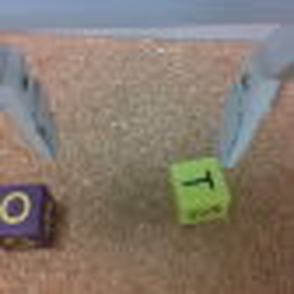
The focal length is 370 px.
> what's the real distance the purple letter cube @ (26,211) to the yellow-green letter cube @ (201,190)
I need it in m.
0.117
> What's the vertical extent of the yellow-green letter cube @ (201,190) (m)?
0.035
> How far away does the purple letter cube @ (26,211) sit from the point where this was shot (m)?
0.242
